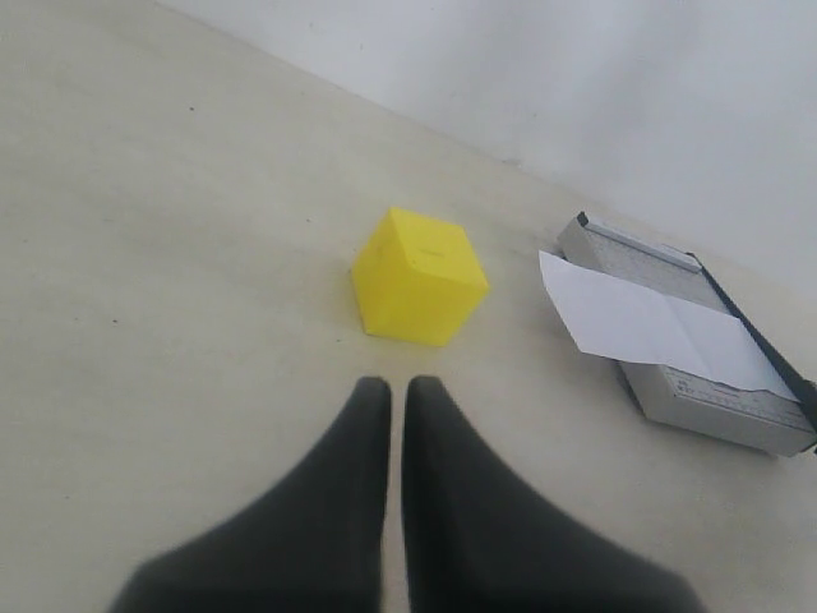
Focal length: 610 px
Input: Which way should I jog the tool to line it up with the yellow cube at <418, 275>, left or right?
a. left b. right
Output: b
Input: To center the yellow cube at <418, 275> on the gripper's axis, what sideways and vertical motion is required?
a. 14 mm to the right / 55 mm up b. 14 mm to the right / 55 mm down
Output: b
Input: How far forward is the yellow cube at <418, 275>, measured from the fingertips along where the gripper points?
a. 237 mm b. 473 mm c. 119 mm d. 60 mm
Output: a
